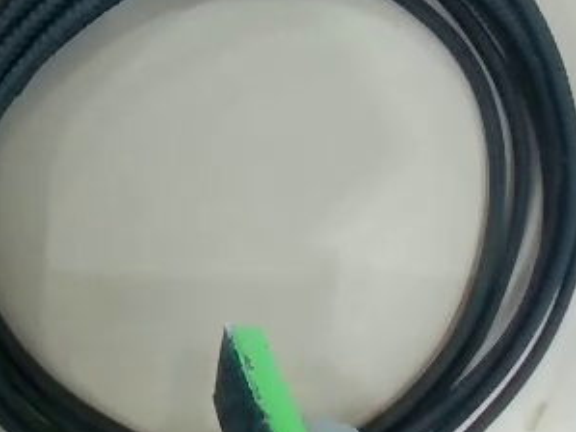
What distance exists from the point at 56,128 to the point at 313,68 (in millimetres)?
64

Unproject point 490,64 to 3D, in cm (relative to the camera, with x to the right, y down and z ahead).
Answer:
(4.4, -3.2, 14.6)

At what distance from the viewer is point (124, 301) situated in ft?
0.586

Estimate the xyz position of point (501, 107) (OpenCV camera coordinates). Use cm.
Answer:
(4.7, -2.3, 14.9)

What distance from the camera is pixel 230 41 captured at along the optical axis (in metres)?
0.151

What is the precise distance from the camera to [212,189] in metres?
0.164

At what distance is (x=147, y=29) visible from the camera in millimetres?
152

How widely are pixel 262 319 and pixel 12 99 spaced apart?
81 mm

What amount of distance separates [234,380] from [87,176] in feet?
0.230

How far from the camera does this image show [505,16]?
0.457ft

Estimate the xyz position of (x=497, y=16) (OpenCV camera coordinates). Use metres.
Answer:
(0.045, -0.041, 0.140)

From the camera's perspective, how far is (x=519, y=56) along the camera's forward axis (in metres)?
0.144

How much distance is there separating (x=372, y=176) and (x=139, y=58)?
59mm

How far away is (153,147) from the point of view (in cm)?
16.2

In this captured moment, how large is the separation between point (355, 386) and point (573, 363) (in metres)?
0.057

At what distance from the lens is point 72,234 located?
17.4 centimetres

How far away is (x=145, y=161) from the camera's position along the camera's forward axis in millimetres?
164

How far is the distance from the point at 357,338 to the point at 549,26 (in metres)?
0.087
